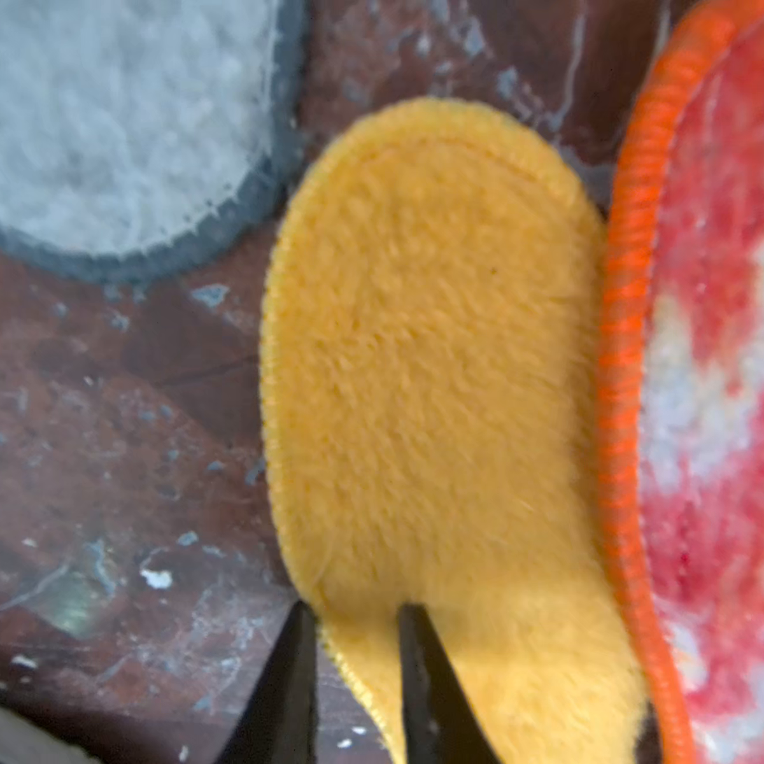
Measured at the fingertips, my distance to the fuzzy yellow-orange foot-shaped insole at (x=430, y=306) is 6.7 centimetres.
